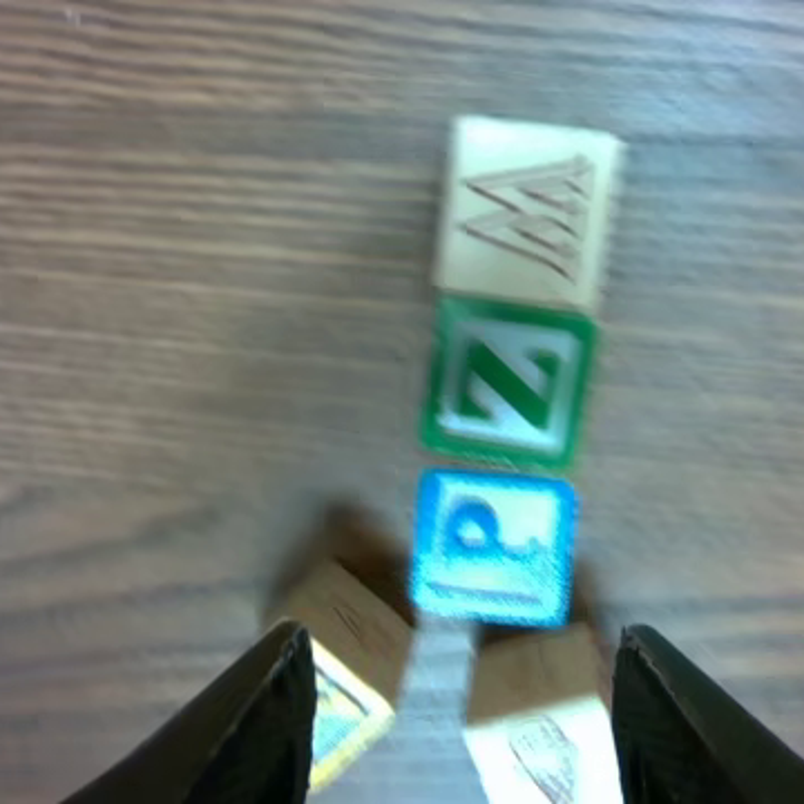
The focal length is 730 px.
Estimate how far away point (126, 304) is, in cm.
16.8
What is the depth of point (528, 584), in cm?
14.2
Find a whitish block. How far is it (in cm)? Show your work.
Pixel: (534, 170)
Edges: (515, 300), (540, 125)
Span in the image = √((540 - 515)² + (300 - 125)²) = 177 px
Physical span ≈ 3.0 cm
Distance from the camera = focal length × physical span / span in the image = 730 × 3.0 / 177 = 12.4 cm
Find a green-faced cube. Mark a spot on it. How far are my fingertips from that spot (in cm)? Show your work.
Where the fingertips would meet: at (458, 665), depth ≈ 9.5 cm
Green-faced cube: at (514, 349), depth ≈ 13.2 cm
Forward = object depth - fingertip depth = 13.2 - 9.5 = 3.7 cm
Right of the fingertips ≈ 1.0 cm
Down from the fingertips ≈ -4.4 cm
Distance = √(forward² + right² + down²) = √(3.7² + 1.0² + (-4.4)²) = 5.8 cm
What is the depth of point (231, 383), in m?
0.17
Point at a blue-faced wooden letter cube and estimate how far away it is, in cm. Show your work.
Pixel: (494, 517)
Edges: (417, 542), (570, 555)
Span in the image = √((570 - 417)² + (555 - 542)²) = 154 px
Physical span ≈ 3.0 cm
Distance from the camera = focal length × physical span / span in the image = 730 × 3.0 / 154 = 14.2 cm
